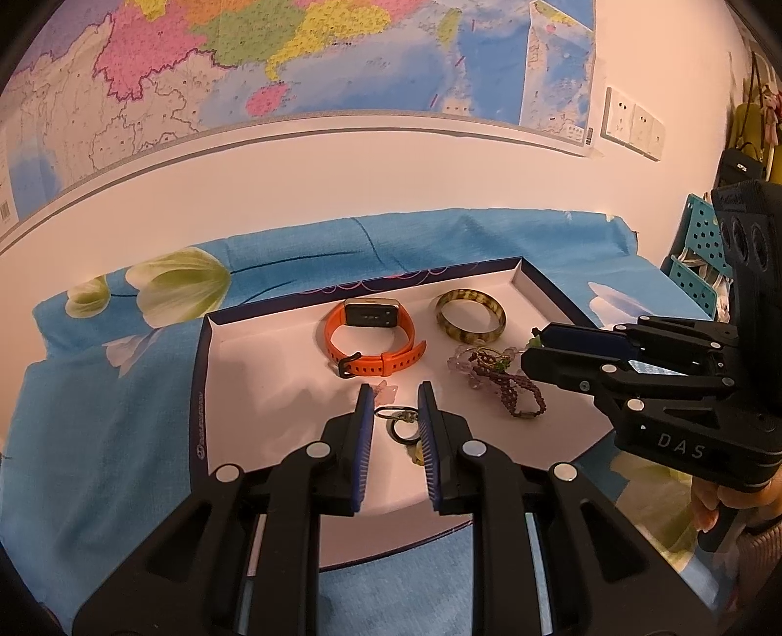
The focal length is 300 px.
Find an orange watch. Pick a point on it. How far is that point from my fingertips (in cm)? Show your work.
Where the fingertips would meet: pixel (393, 393), depth ≈ 13.1 cm
Orange watch: pixel (386, 362), depth ≈ 19.7 cm
Ahead = object depth - fingertip depth = 19.7 - 13.1 = 6.6 cm
Right of the fingertips ≈ -0.4 cm
Down from the fingertips ≈ -0.3 cm
Straight-line distance = √(ahead² + right² + down²) = √(6.6² + (-0.4)² + (-0.3)²) = 6.6 cm
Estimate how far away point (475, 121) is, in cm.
27.1
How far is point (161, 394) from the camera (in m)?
0.171
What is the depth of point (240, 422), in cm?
16.8
